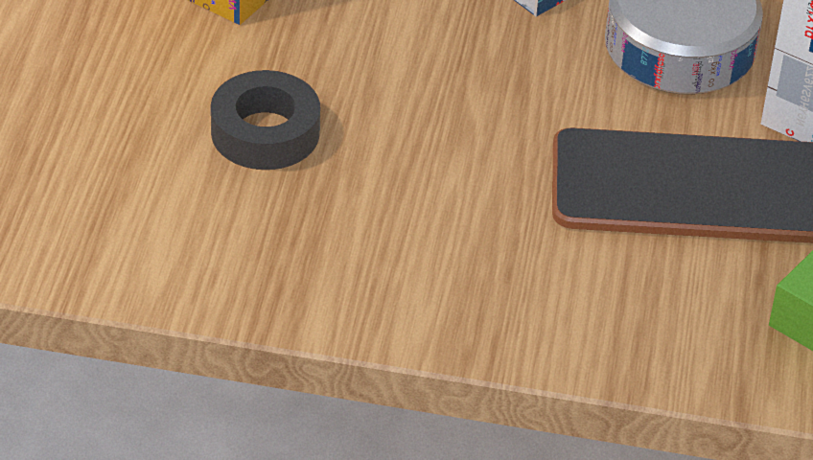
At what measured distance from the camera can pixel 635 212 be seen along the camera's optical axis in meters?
1.36

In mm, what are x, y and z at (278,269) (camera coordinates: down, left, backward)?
(20, 65, -1330)

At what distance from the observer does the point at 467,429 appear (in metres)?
2.41

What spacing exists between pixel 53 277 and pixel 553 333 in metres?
0.25

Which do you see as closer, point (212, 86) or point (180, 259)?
point (180, 259)

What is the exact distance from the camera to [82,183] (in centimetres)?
136.9

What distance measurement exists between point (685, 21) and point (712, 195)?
11.2 centimetres

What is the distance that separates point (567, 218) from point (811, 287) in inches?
5.39

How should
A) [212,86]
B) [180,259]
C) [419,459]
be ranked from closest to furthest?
[180,259], [212,86], [419,459]

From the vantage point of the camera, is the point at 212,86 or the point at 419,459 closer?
the point at 212,86

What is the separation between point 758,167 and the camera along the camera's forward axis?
4.551 ft

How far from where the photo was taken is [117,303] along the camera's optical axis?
4.293ft

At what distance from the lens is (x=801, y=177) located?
138.3 cm

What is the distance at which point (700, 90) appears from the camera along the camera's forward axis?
1432 mm

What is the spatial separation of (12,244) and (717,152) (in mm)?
375

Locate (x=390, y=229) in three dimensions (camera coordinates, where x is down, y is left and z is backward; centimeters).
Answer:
(0.0, 0.8, -135.4)

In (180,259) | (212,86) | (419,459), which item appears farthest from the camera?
(419,459)

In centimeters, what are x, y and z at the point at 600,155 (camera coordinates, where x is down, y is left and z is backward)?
(-4.0, -10.3, -138.8)

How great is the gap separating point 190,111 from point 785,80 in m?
0.32

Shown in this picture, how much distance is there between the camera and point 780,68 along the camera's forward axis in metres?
1.39

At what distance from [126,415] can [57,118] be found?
1.03 meters

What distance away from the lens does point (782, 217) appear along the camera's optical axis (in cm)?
136.1

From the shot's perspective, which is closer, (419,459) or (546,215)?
(546,215)
